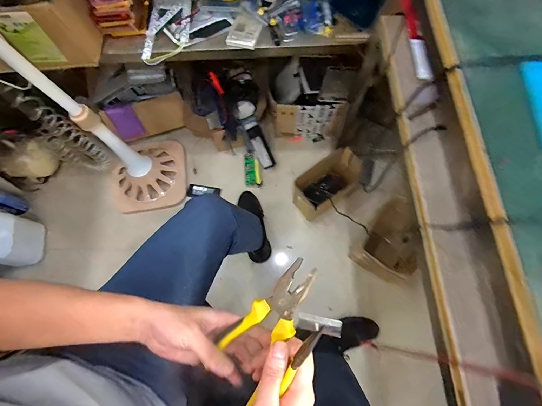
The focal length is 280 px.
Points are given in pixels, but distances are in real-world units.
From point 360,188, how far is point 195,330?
869 millimetres

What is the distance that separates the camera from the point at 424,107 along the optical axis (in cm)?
48.2

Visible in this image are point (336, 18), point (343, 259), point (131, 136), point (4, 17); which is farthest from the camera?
point (131, 136)

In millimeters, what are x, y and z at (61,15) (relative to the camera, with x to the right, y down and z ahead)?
(-419, -376, 554)

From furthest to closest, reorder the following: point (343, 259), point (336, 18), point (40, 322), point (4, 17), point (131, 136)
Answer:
point (131, 136)
point (343, 259)
point (336, 18)
point (4, 17)
point (40, 322)

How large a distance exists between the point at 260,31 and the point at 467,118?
0.52 metres

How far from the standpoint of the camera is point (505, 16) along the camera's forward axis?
1.166 ft

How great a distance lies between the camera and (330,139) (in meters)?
1.14

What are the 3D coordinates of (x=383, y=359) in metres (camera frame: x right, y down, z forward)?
(0.361, 0.500, 0.885)

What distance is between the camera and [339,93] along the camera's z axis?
3.363ft

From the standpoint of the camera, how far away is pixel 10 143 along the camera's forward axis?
2.982 ft

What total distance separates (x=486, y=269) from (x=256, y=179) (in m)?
0.78

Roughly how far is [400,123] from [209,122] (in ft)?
2.56

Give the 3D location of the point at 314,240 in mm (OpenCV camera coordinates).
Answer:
(167, 145, 1065)

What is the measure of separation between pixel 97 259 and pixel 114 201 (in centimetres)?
22.5

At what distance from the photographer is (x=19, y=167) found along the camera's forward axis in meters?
0.98

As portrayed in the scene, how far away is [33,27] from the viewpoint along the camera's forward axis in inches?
21.68

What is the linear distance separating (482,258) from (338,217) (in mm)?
660

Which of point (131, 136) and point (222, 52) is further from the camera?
point (131, 136)

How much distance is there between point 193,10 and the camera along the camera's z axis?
65.7 centimetres

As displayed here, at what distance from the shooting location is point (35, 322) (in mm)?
325

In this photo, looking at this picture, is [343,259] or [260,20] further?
[343,259]

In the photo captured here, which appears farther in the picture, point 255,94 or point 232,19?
point 255,94
